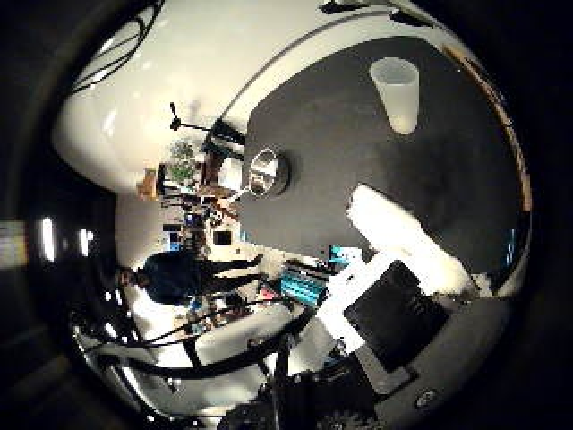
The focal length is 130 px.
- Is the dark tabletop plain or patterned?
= The dark tabletop looks plain, with no obvious pattern.
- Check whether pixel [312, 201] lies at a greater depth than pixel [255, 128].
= No.
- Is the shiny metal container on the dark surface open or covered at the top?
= Open
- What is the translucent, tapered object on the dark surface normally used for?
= Holding drinks
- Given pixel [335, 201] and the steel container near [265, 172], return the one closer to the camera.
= pixel [335, 201]
